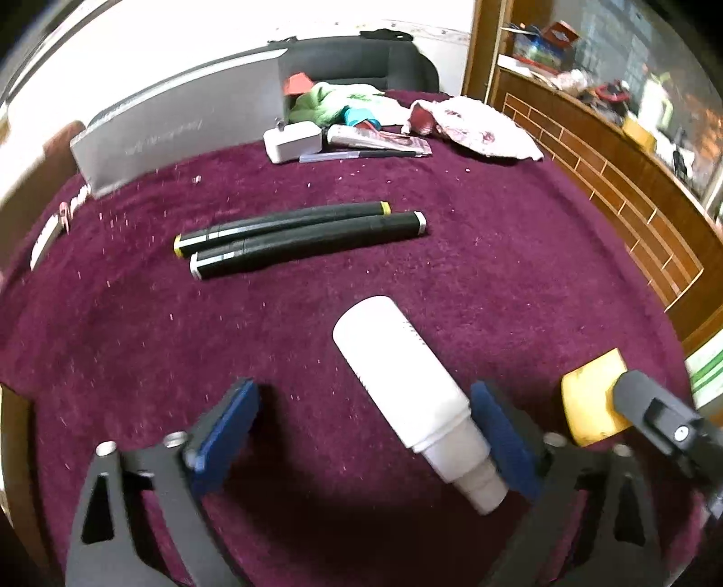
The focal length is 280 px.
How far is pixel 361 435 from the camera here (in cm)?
10.6

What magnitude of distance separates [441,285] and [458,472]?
0.099 metres

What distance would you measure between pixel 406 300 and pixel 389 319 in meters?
0.040

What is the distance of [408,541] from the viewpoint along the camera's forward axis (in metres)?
0.080

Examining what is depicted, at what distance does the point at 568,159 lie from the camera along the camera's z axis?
23.23 inches

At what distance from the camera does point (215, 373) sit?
118 millimetres

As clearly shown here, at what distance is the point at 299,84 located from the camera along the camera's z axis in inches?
29.26

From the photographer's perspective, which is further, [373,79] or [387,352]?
[373,79]

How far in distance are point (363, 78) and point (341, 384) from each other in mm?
1350

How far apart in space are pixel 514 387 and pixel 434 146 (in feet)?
0.817

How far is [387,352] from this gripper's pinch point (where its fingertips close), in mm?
35

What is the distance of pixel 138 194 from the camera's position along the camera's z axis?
0.688ft

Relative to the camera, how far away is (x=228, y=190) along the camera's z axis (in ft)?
0.663

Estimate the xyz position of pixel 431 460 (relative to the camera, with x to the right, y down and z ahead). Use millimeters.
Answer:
(26, 58, 90)

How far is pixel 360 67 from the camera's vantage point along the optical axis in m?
0.908

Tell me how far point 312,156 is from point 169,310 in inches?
7.05

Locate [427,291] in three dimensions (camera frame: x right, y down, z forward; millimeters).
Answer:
(36, -8, 148)

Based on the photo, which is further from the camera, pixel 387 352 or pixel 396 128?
pixel 396 128

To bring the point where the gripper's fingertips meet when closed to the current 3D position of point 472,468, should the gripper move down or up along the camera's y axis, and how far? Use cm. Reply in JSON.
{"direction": "down", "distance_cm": 2.6}

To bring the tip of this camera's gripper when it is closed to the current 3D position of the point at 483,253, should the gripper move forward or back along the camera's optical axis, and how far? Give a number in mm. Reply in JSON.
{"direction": "forward", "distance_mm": 36}

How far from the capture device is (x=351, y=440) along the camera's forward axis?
105 mm

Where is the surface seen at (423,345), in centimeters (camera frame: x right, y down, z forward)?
(2.4, 1.6, 10.6)

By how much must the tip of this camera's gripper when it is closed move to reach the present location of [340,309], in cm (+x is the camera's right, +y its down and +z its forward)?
(-1.1, -3.2, 0.9)

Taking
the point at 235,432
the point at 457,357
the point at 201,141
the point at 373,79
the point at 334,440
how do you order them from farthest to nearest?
the point at 373,79, the point at 201,141, the point at 457,357, the point at 334,440, the point at 235,432

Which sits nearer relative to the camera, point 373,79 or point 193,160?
point 193,160

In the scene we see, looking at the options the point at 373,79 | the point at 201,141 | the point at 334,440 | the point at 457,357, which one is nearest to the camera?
the point at 334,440

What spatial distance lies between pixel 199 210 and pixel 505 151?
0.303m
